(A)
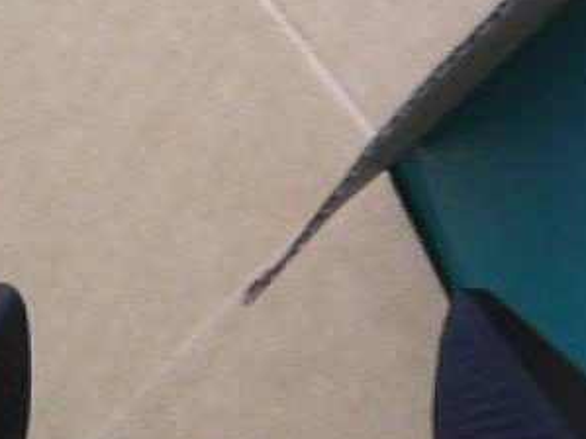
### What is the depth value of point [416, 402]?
About 26.4 centimeters

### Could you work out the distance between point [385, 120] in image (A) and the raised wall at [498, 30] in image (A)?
About 5.8 centimeters

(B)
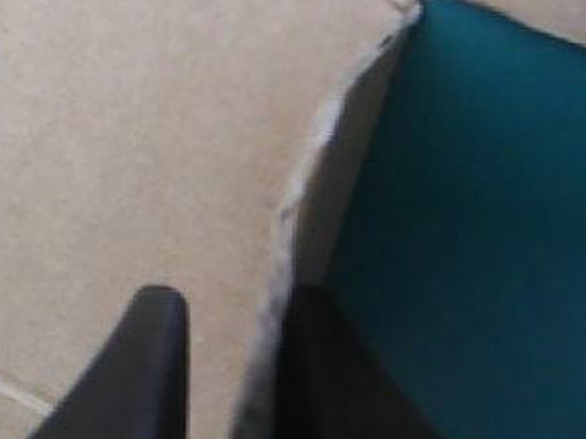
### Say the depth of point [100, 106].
About 16.5 centimeters

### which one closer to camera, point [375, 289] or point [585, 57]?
Point [585, 57]

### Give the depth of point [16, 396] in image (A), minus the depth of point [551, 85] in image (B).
-2.1 centimeters

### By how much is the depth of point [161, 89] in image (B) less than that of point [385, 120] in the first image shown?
8.8 centimeters

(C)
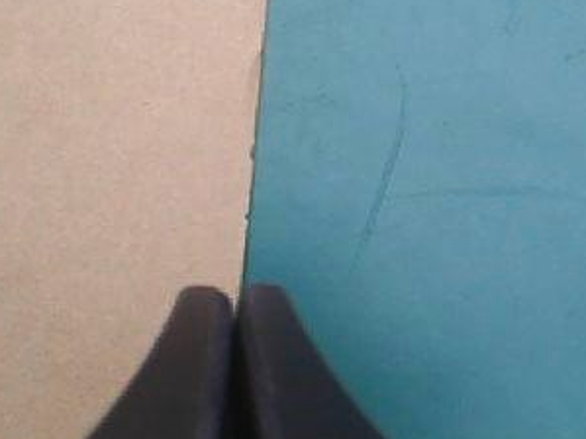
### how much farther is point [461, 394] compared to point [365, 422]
About 14.7 centimeters

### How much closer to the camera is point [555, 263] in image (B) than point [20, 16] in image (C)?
8.6 centimeters

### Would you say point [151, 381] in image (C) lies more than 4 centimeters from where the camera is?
Yes

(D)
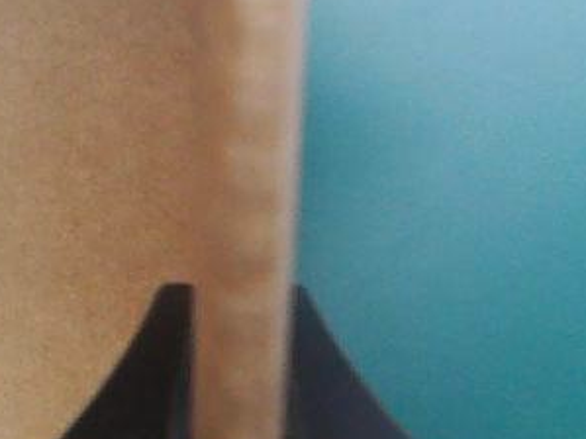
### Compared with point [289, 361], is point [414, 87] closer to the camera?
No

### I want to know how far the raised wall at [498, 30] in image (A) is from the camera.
About 19.3 centimeters

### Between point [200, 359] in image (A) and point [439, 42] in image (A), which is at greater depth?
Point [200, 359] in image (A)

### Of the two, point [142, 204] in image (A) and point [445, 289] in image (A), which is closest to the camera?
Point [445, 289] in image (A)

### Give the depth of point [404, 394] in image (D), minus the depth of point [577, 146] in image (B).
10.8 centimeters

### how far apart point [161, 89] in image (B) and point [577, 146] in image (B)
About 6.6 centimeters

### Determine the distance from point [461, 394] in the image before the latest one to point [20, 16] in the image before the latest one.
About 14.0 centimeters

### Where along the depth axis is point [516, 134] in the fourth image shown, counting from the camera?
About 23.5 centimeters

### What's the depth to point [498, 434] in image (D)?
About 25.3 centimeters

